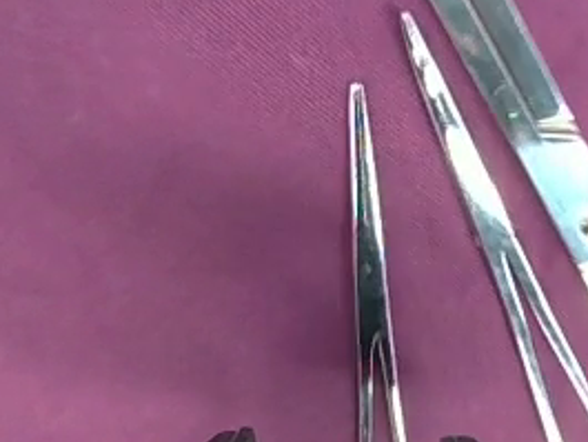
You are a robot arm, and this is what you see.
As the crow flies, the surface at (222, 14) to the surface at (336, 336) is 2.3 inches.
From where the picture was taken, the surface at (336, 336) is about 6.2 inches away.
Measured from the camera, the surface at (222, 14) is 5.7 inches away.
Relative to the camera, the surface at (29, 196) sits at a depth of 6.1 inches.
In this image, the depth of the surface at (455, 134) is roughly 5.7 inches.
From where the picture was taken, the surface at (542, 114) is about 5.6 inches away.
